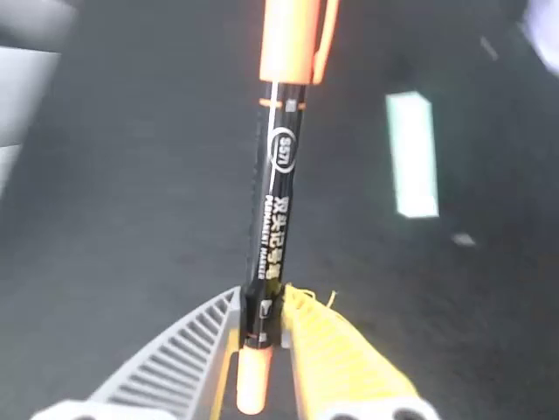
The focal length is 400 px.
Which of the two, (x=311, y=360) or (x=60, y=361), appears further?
(x=60, y=361)

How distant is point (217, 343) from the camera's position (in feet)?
0.335

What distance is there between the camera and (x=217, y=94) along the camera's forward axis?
10.63 inches

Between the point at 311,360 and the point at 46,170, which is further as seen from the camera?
the point at 46,170

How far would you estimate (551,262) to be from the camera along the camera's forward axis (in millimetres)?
207

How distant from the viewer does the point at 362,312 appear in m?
0.238

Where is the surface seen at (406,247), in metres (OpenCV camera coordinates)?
(0.079, 0.024, 0.230)

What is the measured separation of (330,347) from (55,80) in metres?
0.312

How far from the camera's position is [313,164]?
0.249 metres

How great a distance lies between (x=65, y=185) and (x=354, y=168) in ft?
0.727

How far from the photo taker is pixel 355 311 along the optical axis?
9.41 inches

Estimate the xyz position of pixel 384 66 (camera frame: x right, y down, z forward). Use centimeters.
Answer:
(6.7, -8.2, 23.4)

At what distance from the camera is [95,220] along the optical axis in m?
0.302

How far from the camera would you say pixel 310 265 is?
0.816ft

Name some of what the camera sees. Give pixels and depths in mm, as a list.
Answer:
- black marker [279, 197]: 115 mm

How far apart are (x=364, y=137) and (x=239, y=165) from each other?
3.25 inches

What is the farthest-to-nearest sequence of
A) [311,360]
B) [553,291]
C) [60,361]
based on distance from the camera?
[60,361] → [553,291] → [311,360]

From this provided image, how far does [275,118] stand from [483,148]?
0.159 metres
